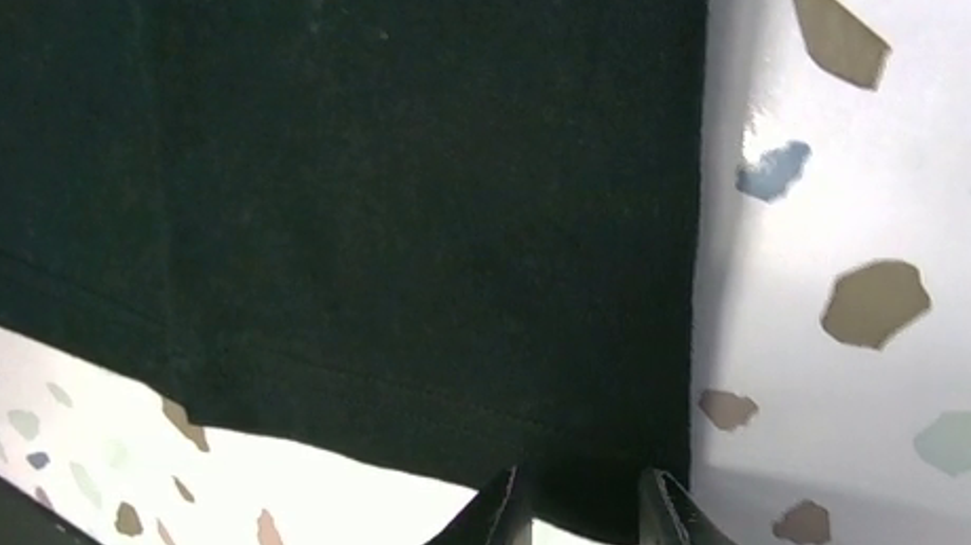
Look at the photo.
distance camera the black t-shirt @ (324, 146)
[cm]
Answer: About 15.7 cm
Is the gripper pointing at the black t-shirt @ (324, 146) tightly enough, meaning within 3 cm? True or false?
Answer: False
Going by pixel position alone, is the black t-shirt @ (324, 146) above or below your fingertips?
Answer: Above
